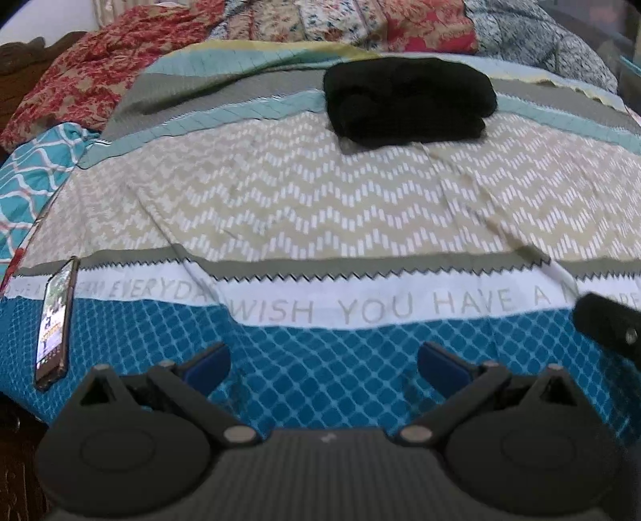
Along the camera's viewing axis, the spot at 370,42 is 18.5 inches out.
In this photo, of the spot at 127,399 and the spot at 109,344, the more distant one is the spot at 109,344.
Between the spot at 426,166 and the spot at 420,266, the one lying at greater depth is the spot at 426,166.
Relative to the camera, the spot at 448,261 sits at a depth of 8.1 inches.
